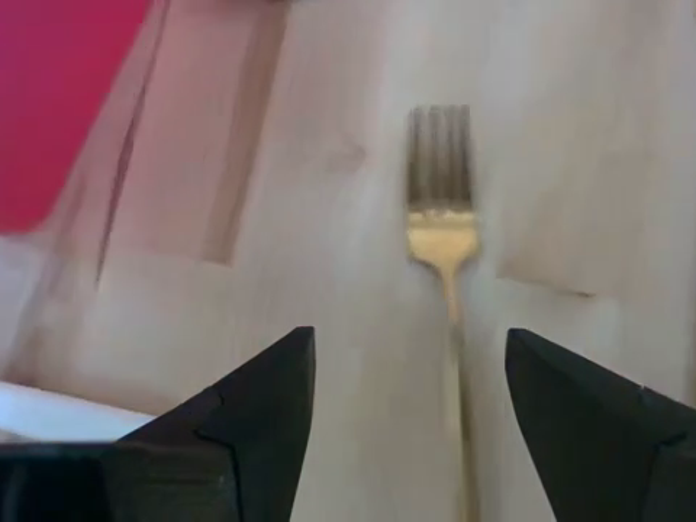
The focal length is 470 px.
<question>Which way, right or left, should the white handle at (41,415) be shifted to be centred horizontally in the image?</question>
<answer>Right</answer>
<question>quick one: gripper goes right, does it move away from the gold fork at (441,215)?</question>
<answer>No</answer>
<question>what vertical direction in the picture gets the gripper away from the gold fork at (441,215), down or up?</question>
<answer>Down</answer>
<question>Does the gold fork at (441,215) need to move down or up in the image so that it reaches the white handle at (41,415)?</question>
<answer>Down</answer>
